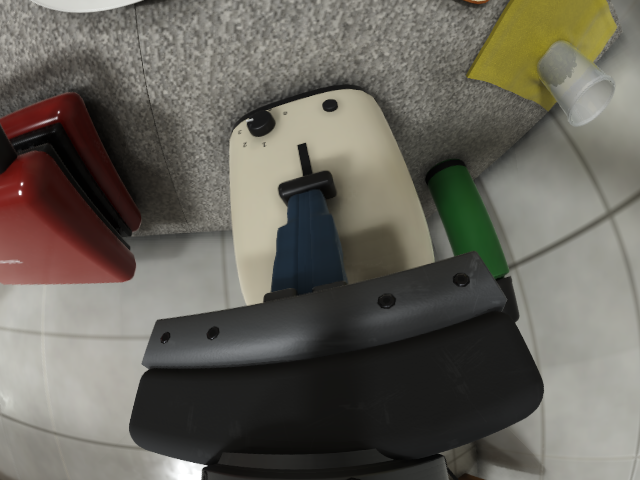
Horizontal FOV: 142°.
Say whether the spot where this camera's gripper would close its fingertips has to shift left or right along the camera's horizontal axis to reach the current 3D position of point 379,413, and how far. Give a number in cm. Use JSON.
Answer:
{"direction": "right", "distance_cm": 1.8}

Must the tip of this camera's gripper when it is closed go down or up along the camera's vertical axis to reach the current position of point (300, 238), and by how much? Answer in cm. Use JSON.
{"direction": "down", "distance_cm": 2.0}

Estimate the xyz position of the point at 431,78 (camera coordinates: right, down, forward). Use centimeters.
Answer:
(11.6, -16.8, 21.3)

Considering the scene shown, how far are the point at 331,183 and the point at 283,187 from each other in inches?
1.11

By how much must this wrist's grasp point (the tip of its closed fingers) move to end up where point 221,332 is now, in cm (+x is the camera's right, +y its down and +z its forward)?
(-2.2, 4.7, -8.5)

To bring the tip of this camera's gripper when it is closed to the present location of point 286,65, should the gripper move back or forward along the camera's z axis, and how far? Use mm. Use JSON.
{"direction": "forward", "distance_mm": 32}

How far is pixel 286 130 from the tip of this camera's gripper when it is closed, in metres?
0.08

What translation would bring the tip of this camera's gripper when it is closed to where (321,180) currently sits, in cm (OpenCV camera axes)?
(0.7, -1.3, -0.9)

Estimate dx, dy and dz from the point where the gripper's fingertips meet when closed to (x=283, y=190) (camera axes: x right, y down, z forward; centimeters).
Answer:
(-1.5, -0.8, -0.6)

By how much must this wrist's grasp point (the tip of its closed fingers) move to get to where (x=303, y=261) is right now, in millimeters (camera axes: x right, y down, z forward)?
(0, 29, -51)

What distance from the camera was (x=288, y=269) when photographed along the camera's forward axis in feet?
0.33

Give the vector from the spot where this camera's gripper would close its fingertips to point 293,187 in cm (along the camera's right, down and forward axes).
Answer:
(-0.9, -1.0, -0.7)

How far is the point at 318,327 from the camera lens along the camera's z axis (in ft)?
0.20

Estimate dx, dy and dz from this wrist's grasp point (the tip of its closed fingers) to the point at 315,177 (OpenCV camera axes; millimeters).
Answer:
(4, -16, -8)

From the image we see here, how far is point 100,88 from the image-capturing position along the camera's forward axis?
140mm

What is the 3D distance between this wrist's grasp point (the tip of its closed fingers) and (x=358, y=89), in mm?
135

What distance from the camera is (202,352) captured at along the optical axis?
0.06m

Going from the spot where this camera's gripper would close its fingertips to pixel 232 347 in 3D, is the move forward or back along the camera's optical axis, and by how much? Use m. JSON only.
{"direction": "back", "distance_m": 0.090}
